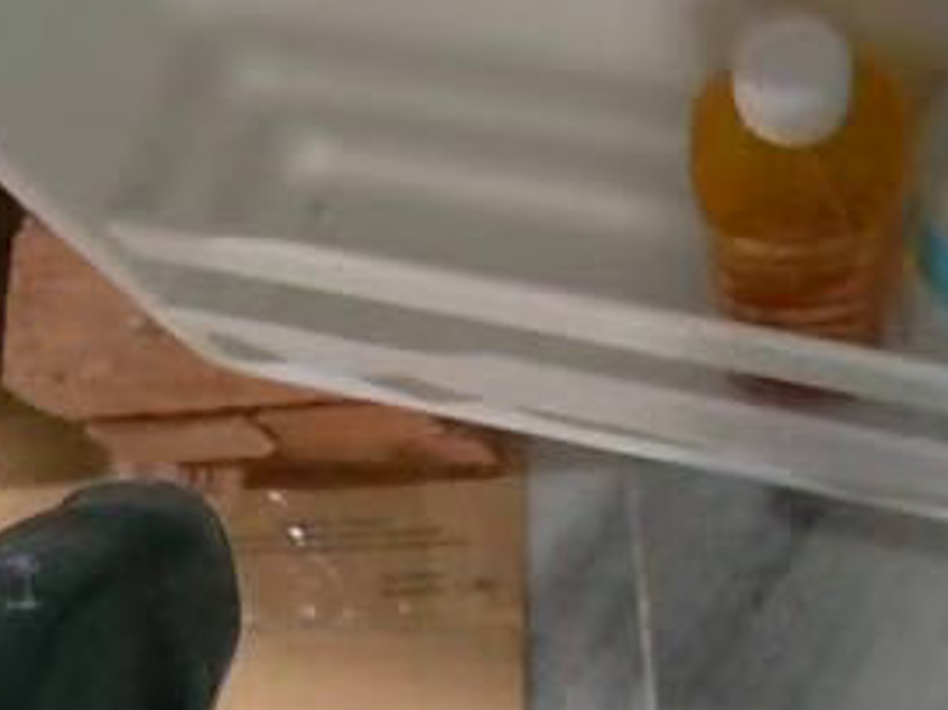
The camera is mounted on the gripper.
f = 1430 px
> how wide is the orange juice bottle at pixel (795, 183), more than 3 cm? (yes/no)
Yes
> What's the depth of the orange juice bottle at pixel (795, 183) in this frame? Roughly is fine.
0.41 m
